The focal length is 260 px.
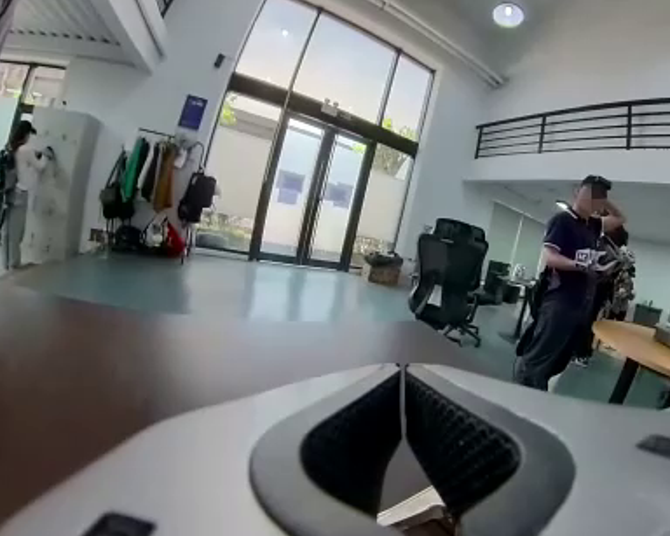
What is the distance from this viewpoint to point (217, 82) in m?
3.129

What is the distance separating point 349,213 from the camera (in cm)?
462.3

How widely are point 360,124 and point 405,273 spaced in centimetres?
284.1

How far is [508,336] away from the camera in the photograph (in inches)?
115.41

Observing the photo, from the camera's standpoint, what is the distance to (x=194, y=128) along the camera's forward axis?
126.77 inches

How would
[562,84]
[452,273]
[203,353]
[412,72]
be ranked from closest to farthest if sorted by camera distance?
[203,353] → [452,273] → [562,84] → [412,72]

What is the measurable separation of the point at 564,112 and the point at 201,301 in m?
5.657

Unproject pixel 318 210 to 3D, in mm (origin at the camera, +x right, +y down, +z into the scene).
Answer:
(-297, -962, 4435)

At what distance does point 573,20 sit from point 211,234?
733.3cm

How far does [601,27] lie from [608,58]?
2.405 ft

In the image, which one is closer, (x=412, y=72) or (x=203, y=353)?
(x=203, y=353)

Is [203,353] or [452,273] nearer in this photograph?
[203,353]

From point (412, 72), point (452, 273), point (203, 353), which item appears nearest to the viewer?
point (203, 353)

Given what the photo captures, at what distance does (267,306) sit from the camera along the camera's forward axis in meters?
2.744

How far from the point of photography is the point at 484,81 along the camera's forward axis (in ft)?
13.981

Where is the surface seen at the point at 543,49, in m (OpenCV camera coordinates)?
(3.714, -4.131, 2.933)

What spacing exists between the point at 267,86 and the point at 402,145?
8.445ft

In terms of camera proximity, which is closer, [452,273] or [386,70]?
[452,273]

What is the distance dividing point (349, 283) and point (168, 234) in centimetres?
260.0

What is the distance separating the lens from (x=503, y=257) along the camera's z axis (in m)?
5.721

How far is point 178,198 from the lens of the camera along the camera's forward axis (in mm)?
3268

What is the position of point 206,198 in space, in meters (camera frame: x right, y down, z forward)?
(-1.645, -0.838, 3.251)

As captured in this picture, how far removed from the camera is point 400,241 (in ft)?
15.859
